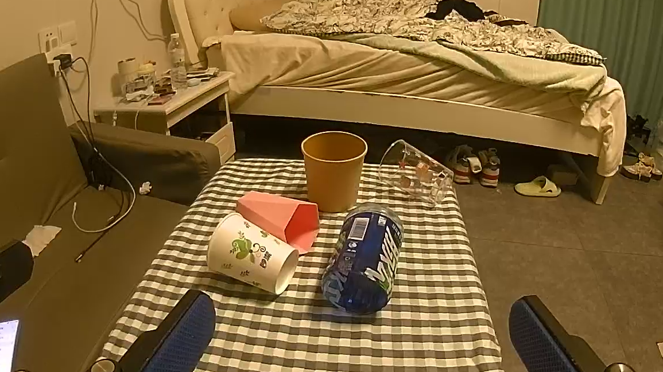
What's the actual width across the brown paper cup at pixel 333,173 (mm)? Roughly 72 mm.
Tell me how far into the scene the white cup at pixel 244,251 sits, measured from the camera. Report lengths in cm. Around 33.8 cm.
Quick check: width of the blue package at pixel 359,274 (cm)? It measures about 6.2 cm.
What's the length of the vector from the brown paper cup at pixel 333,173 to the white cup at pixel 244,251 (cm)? Just about 16.6 cm.
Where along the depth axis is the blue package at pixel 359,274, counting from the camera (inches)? It's about 12.4 in away.
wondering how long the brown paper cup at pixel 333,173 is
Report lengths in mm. That's around 118 mm.
